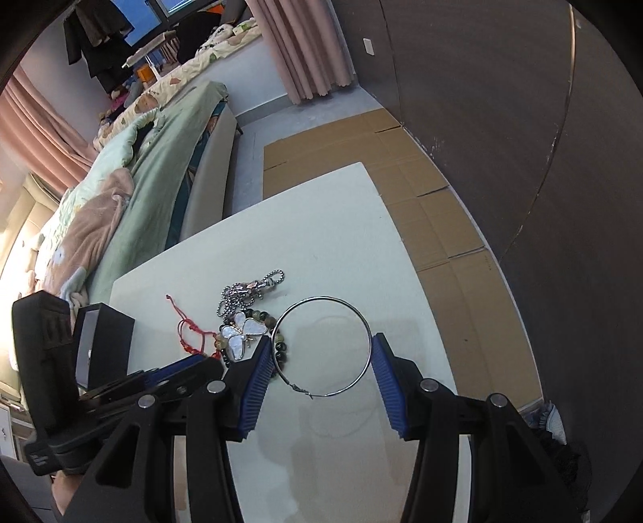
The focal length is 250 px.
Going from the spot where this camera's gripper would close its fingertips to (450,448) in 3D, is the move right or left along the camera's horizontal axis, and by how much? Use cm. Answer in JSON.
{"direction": "right", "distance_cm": 3.3}

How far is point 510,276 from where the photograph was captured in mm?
523

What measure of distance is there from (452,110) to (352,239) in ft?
2.073

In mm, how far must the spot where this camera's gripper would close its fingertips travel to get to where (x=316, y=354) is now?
55

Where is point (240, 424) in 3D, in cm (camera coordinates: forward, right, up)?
(6.6, -2.5, -4.7)

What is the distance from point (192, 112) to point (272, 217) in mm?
951

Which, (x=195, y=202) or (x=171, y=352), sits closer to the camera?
(x=171, y=352)

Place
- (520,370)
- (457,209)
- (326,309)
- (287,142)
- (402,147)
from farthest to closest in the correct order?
(287,142), (402,147), (457,209), (520,370), (326,309)

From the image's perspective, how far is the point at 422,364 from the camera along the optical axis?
0.150 m

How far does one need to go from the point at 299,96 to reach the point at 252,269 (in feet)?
4.894

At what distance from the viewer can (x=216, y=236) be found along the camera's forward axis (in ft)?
0.905

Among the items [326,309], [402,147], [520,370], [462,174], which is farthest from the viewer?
[402,147]

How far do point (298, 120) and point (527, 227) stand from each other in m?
1.319

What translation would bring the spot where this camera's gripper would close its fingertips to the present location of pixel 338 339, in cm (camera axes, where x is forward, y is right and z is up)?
(5.0, 1.2, -1.1)

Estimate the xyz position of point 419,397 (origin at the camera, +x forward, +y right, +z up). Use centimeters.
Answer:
(7.3, 3.4, -4.2)

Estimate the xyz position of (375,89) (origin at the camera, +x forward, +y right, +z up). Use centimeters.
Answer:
(103.6, 29.7, 100.8)

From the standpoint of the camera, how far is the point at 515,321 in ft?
1.636

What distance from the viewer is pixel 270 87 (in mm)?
1260

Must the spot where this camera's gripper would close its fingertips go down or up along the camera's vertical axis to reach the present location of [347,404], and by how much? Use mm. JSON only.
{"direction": "down", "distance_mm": 53}

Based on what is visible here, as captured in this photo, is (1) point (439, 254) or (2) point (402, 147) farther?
(2) point (402, 147)

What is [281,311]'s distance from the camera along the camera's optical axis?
0.672 ft

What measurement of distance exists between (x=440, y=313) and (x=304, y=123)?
1210 millimetres

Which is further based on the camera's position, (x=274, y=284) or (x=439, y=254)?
(x=439, y=254)

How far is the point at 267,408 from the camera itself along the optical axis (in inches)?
6.74

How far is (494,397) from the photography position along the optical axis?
63 millimetres

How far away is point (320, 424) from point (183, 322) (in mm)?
177

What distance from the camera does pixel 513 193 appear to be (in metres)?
0.415
